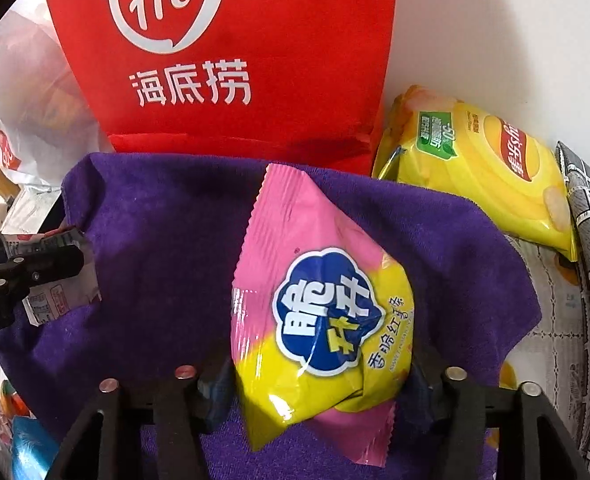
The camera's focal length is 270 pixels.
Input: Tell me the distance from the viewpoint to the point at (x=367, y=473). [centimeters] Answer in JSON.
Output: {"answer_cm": 9.2}
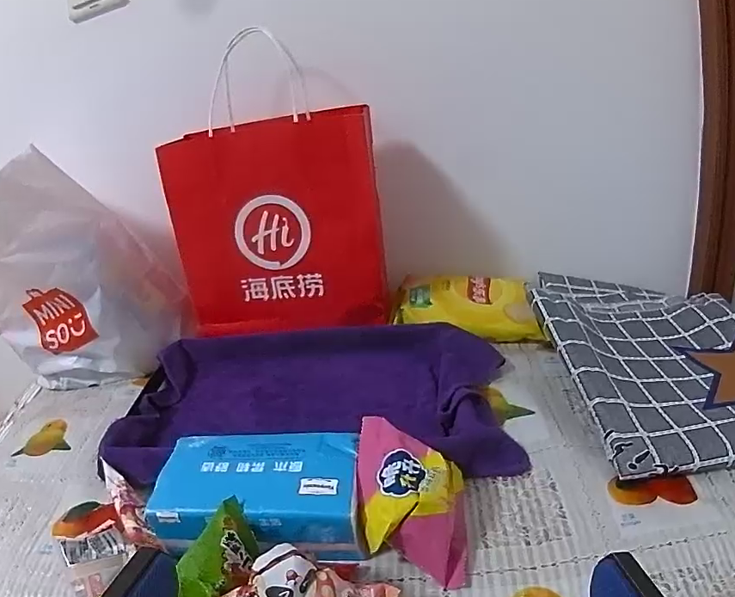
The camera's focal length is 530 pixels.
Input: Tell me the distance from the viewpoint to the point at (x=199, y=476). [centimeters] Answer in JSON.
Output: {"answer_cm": 35.3}
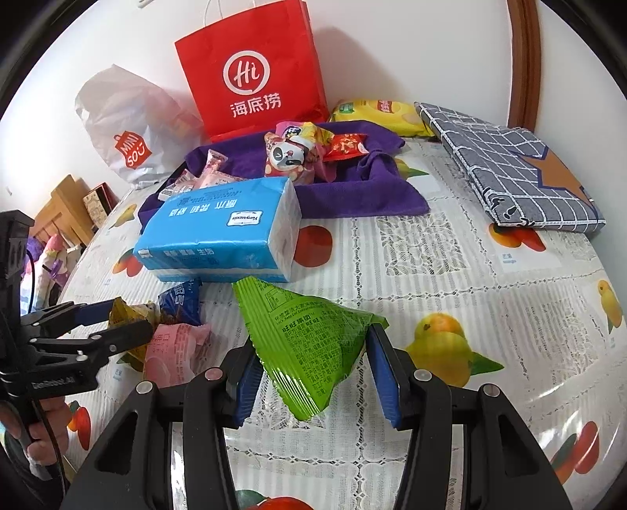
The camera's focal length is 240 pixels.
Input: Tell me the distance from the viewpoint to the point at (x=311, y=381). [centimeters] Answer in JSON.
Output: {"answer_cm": 7.8}
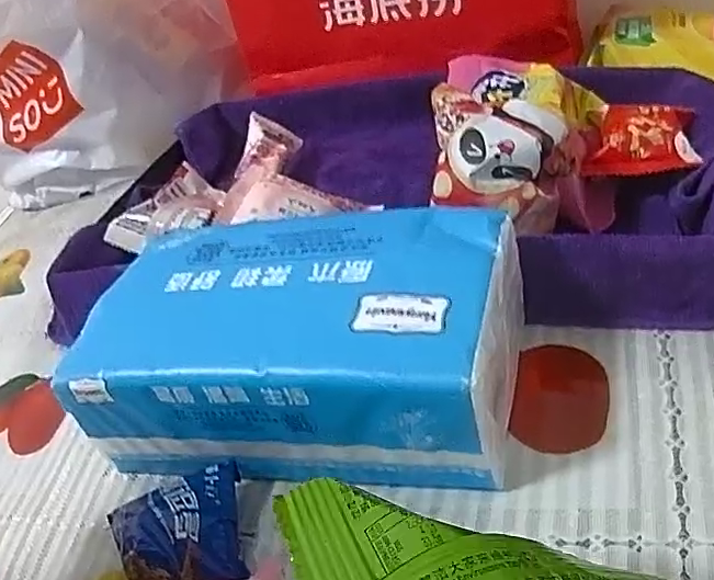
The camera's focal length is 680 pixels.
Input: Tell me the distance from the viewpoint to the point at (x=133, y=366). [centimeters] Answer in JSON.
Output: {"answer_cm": 21.3}
